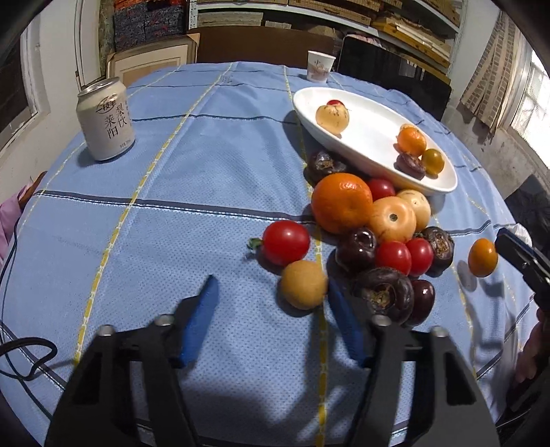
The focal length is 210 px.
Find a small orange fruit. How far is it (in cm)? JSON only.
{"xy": [340, 199], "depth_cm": 13.3}
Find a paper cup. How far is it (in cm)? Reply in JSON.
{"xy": [319, 62], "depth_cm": 39.5}
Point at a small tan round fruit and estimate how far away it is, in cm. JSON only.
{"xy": [304, 283], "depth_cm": 10.9}
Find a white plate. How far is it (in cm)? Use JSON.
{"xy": [367, 142], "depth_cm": 25.1}
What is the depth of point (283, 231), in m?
0.125
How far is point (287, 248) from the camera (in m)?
0.123
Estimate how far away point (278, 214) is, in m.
0.164
